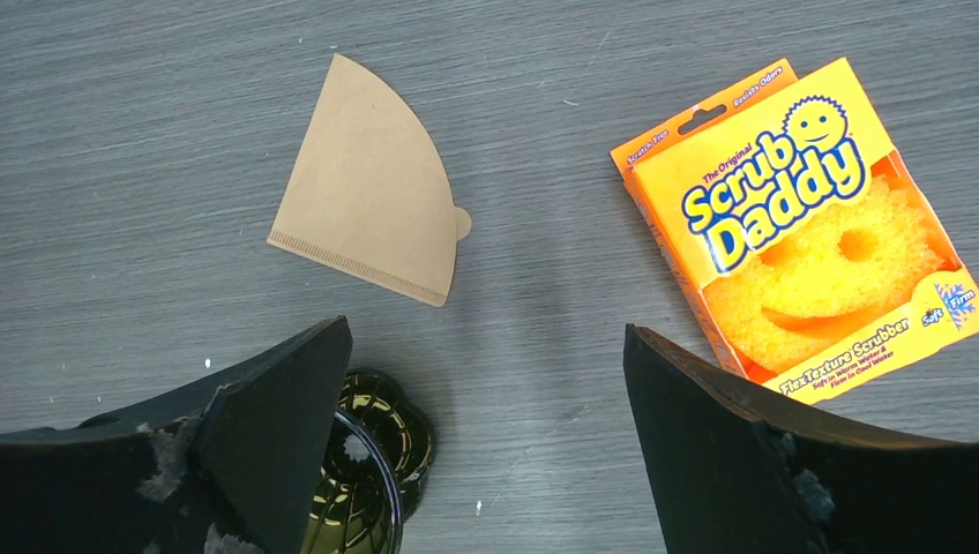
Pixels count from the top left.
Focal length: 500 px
Query: The yellow Scrub Daddy box located at column 827, row 283 on the left side of the tool? (Y/N)
Result: N
Query: What's the camera's distance to the yellow Scrub Daddy box located at column 827, row 283?
Result: 8.7 inches
